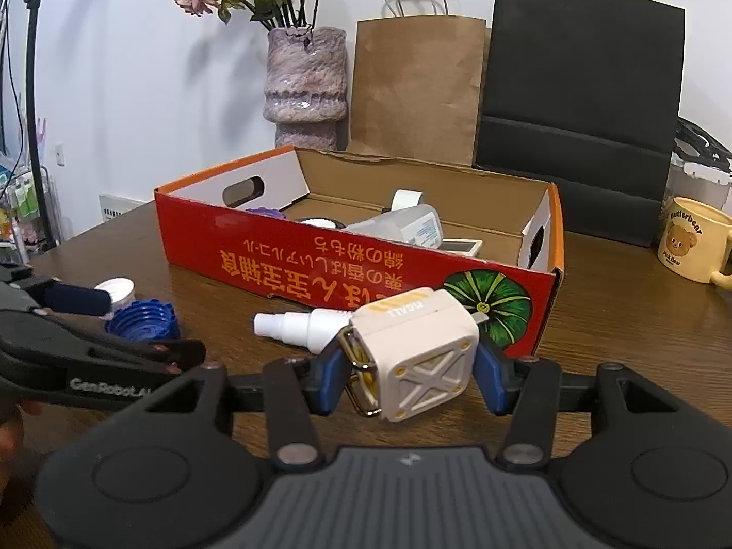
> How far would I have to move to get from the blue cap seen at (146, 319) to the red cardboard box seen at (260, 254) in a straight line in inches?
Approximately 3.9 inches.
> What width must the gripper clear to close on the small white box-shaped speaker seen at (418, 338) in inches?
Approximately 1.4 inches.
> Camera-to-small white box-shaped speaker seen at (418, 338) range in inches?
Approximately 4.8 inches.
